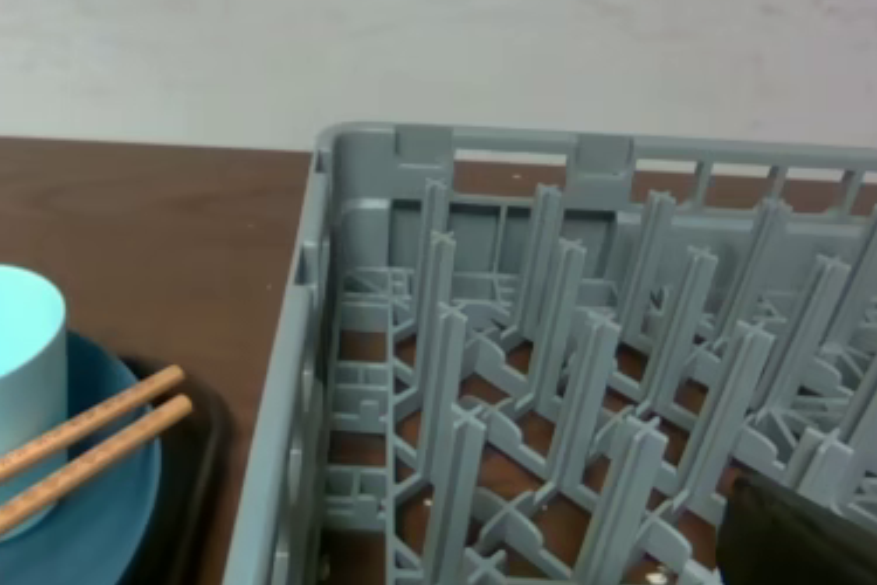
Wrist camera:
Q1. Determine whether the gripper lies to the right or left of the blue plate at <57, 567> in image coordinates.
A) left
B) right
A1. B

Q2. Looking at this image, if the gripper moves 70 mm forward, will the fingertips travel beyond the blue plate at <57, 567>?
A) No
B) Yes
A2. A

